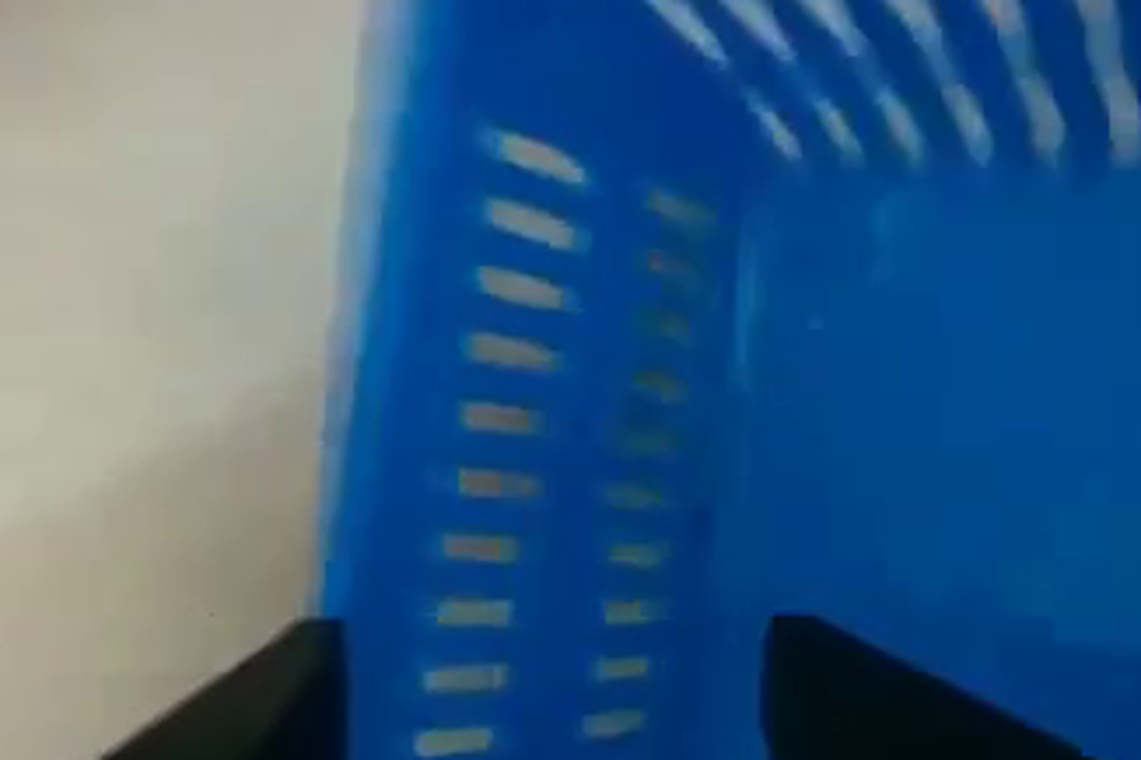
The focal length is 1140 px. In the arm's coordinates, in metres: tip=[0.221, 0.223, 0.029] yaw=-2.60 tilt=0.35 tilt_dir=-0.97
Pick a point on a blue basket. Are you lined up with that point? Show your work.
Blue basket: at (964, 239)
Going straight down, the gripper lands at: (535, 625)
Offset right in the image ~ 0.050 m
Offset up in the image ~ 0.046 m
Image right, in the arm's axes = (cos(yaw), sin(yaw)) = (cos(-2.60), sin(-2.60)) = (-0.857, -0.516)
Image up, in the arm's axes = (-sin(yaw), cos(yaw)) = (0.516, -0.857)
Move = offset right * image right + offset up * image up = 0.050 * (-0.857, -0.516) + 0.046 * (0.516, -0.857) = (-0.019, -0.065) m
Goal = tip + move = (0.221, 0.223) + (-0.019, -0.065) = (0.202, 0.158) m
Length of the move = sqrt((-0.019)**2 + (-0.065)**2) = 0.068 m
Lined up (within 0.02 m)? 0.068 >= 0.02, so no
